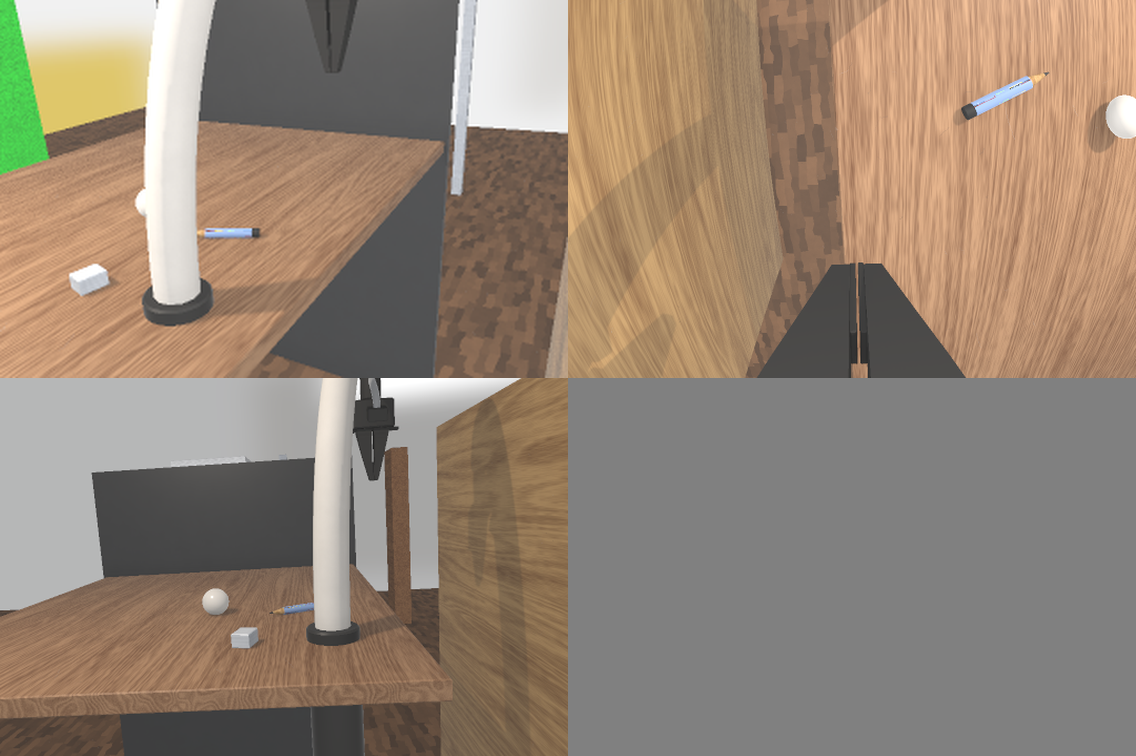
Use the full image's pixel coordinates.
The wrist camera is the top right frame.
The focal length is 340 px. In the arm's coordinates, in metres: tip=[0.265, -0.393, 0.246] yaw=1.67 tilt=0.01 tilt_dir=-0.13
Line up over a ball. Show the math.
Ball: at (1126, 117)
Where the gripper would land: (853, 139)
Offset right in the picture ≈ 0.332 m
Offset up in the picture ≈ 0.042 m
Picture right, in the arm's axes = (cos(yaw), sin(yaw)) = (cos(1.67), sin(1.67)) = (-0.099, 0.995)
Picture up, in the arm's axes = (-sin(yaw), cos(yaw)) = (-0.995, -0.099)
Move = offset right × picture right + offset up × picture up = 0.332 × (-0.099, 0.995) + 0.042 × (-0.995, -0.099) = (-0.075, 0.326) m
Target = tip + move = (0.265, -0.393) + (-0.075, 0.326) = (0.190, -0.067) m
Distance to move = √((-0.075)² + 0.326²) = 0.335 m
Already lined up (within 0.02 m)? 0.335 ≥ 0.02, so no
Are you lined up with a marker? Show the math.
Marker: at (1001, 96)
Where the gripper would land: (853, 139)
Offset right in the picture ≈ 0.166 m
Offset up in the picture ≈ 0.052 m
Picture right, in the arm's axes = (cos(yaw), sin(yaw)) = (cos(1.67), sin(1.67)) = (-0.099, 0.995)
Picture up, in the arm's axes = (-sin(yaw), cos(yaw)) = (-0.995, -0.099)
Move = offset right × picture right + offset up × picture up = 0.166 × (-0.099, 0.995) + 0.052 × (-0.995, -0.099) = (-0.068, 0.160) m
Target = tip + move = (0.265, -0.393) + (-0.068, 0.160) = (0.197, -0.233) m
Distance to move = √((-0.068)² + 0.160²) = 0.174 m
Lined up (within 0.02 m)? 0.174 ≥ 0.02, so no
